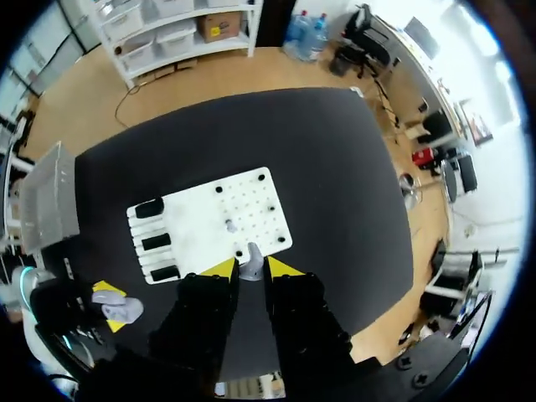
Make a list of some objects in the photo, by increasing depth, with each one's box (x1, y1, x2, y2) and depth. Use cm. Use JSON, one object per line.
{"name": "white pegboard", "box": [126, 168, 292, 284], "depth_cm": 30.3}
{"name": "black trash can", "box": [329, 52, 353, 77], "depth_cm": 119.7}

